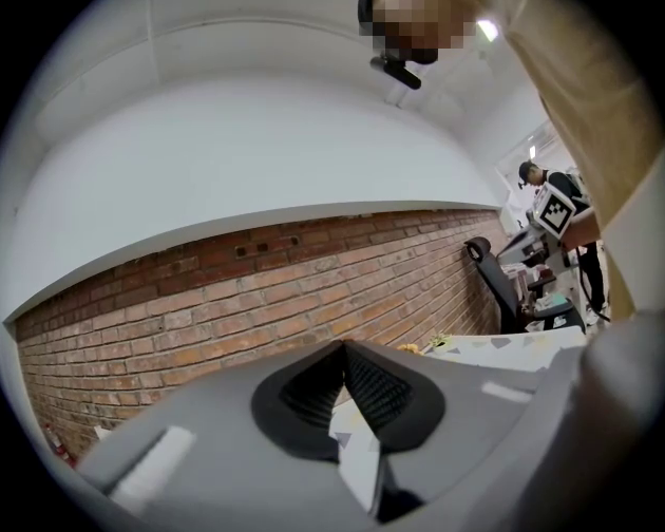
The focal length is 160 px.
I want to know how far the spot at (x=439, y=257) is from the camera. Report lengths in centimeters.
around 82.8 cm
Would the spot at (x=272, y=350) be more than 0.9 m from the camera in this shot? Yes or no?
no
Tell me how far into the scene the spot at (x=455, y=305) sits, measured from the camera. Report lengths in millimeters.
around 765 mm
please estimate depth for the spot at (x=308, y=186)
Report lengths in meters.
around 0.492 m
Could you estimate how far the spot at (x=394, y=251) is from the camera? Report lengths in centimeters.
around 72.1 cm
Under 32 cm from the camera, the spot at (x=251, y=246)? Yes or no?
no
